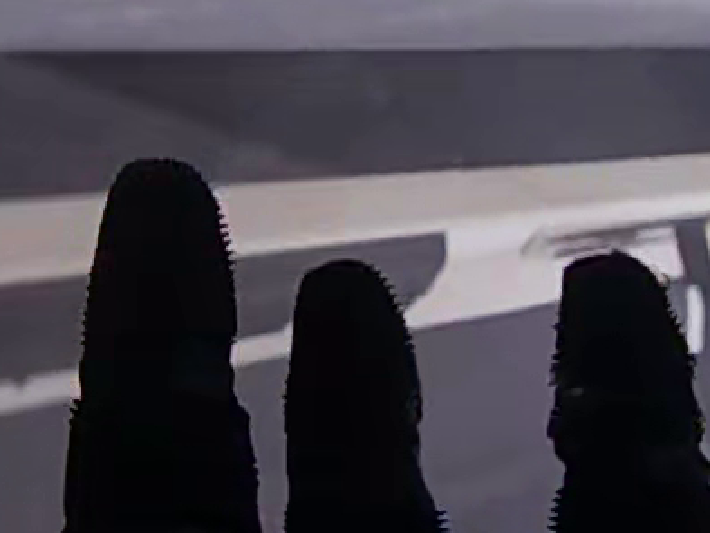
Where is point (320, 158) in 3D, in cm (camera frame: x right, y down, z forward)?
(-2.0, -6.6, 59.0)

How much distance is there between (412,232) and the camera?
63.5cm

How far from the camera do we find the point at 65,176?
1.627 ft

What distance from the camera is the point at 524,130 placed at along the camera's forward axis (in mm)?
697

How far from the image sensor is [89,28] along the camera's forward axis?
1.518ft

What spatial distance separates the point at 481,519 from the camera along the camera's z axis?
665 mm

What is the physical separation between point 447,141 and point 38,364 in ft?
0.97

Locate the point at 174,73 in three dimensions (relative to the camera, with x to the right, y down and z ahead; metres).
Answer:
(-0.098, -0.105, 0.530)

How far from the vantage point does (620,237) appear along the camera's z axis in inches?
30.03

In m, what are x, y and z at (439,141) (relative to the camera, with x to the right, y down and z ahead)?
(0.057, -0.083, 0.648)

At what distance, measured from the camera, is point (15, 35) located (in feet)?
1.47

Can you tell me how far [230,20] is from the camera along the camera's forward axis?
1.610 feet

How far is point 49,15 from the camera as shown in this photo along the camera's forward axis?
1.411ft

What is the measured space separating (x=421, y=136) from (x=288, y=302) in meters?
0.15
